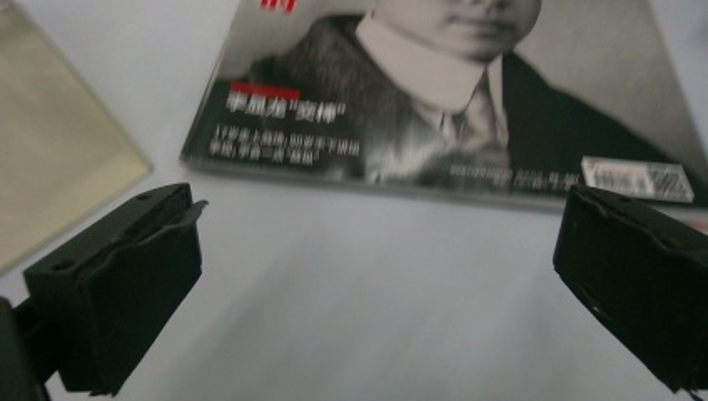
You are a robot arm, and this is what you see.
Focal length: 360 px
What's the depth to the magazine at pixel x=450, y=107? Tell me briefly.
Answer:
Roughly 16.1 centimetres from the viewpoint.
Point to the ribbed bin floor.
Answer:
I can't tell, because I don't see any ribbed bin floor.
